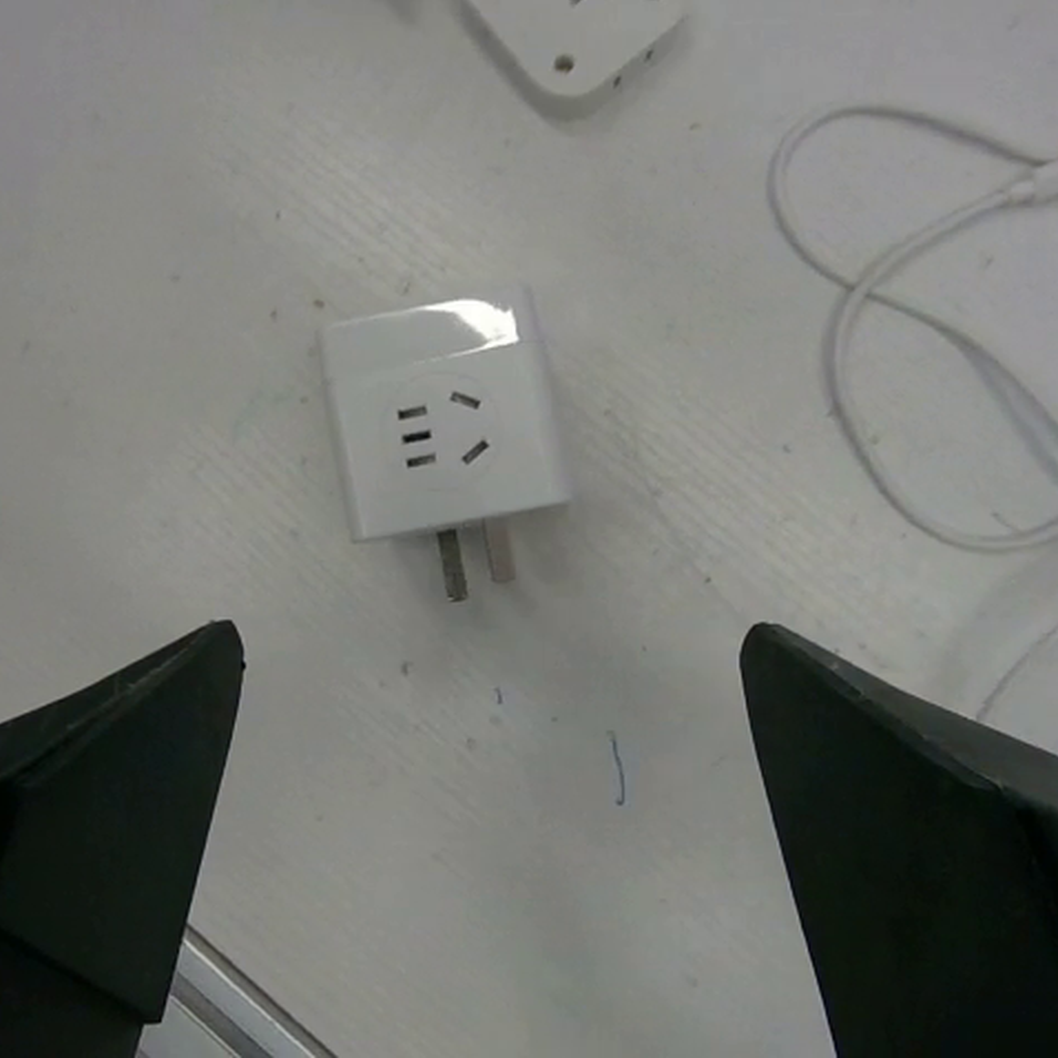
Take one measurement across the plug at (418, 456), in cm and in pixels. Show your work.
Physical span ≈ 5.6 cm
Edge pixels: (341, 471), (556, 431)
Span in the image = √((556 - 341)² + (471 - 431)²) = 219 px
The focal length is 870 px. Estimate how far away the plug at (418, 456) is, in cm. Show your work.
Depth = focal length × physical span / span in the image = 870 × 5.6 / 219 = 22.2 cm
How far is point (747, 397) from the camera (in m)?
0.277
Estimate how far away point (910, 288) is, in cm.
27.3
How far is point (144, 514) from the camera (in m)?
0.290
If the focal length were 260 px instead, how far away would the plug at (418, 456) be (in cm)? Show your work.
Depth = focal length × physical span / span in the image = 260 × 5.6 / 219 = 6.6 cm
